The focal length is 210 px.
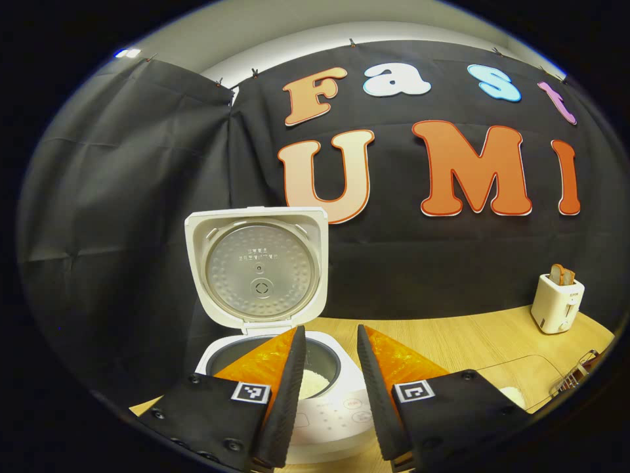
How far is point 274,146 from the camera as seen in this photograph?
0.79 meters

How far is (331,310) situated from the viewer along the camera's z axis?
0.73m

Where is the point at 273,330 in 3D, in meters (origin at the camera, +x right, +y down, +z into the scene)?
(-0.089, 0.218, 0.389)

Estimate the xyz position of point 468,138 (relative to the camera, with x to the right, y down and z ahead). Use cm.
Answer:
(44.0, -33.0, 42.9)

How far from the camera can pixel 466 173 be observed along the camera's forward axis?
17.72 inches

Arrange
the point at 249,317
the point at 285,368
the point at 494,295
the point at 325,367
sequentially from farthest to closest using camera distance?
the point at 494,295 > the point at 249,317 > the point at 325,367 > the point at 285,368

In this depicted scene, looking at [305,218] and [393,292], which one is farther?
[393,292]

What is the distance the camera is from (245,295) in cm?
37.3

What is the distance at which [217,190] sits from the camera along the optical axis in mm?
865

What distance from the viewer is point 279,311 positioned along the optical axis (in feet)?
1.29

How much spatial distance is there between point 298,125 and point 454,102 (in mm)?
580

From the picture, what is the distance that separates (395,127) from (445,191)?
26.9 centimetres

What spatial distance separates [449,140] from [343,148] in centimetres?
33.4

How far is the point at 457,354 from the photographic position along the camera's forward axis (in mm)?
366

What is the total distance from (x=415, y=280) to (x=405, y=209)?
0.820 ft

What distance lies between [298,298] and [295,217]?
177mm

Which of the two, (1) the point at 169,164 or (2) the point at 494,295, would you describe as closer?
(2) the point at 494,295

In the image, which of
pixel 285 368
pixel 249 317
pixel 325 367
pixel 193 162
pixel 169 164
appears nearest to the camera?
pixel 285 368

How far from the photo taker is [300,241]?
36.8 centimetres

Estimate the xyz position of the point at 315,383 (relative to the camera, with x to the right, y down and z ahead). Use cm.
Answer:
(-0.5, 32.3, 31.2)

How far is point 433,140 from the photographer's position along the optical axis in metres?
0.48

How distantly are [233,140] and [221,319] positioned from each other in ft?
3.15

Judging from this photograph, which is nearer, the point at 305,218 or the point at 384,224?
the point at 305,218
